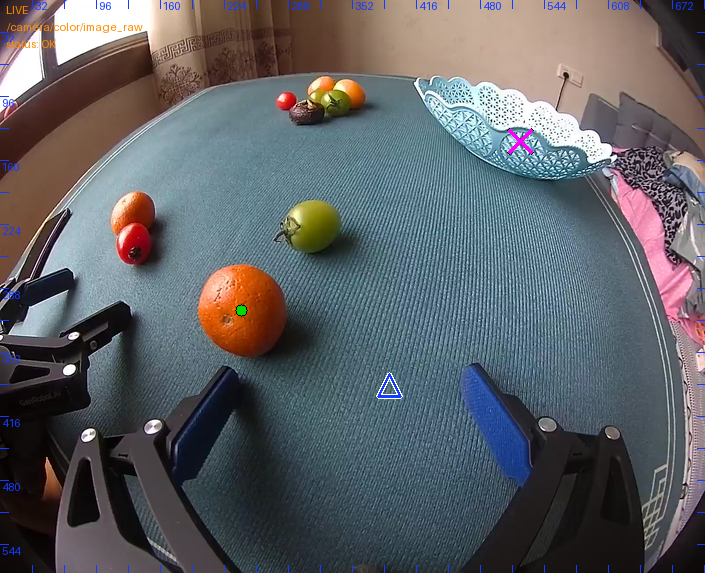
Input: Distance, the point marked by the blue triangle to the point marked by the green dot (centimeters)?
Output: 7
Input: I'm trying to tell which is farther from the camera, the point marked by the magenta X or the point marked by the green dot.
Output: point marked by the magenta X
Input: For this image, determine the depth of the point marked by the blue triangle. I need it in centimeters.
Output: 11
